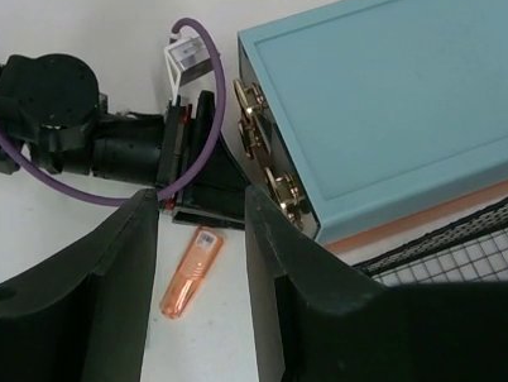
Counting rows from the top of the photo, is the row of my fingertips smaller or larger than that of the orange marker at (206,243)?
The row number is smaller for the fingertips.
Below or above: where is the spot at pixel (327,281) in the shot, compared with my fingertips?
The spot at pixel (327,281) appears below the fingertips in the shot.
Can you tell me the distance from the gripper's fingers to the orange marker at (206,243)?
About 12.2 in from the orange marker at (206,243).
